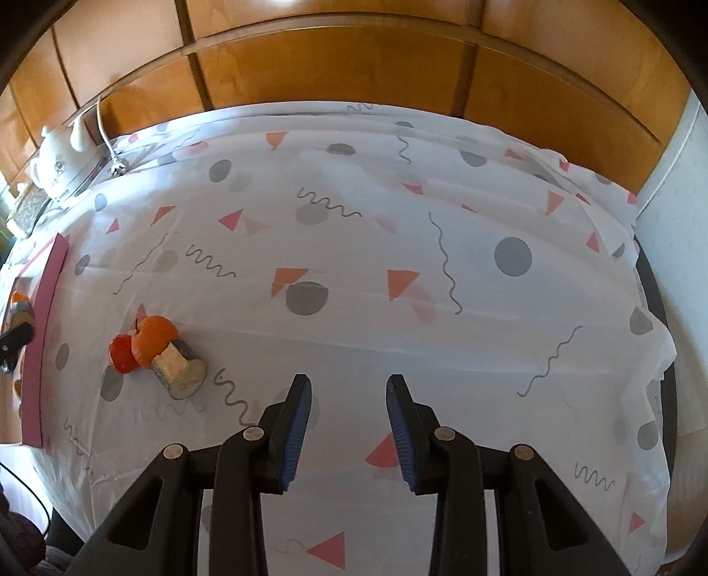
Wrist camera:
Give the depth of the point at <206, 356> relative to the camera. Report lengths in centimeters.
17.3cm.

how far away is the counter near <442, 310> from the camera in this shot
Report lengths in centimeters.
18.7cm.

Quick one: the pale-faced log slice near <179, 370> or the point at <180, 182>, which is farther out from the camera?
The point at <180, 182>.

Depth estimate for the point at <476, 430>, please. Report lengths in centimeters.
14.9cm.

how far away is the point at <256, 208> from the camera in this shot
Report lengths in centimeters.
23.8cm.

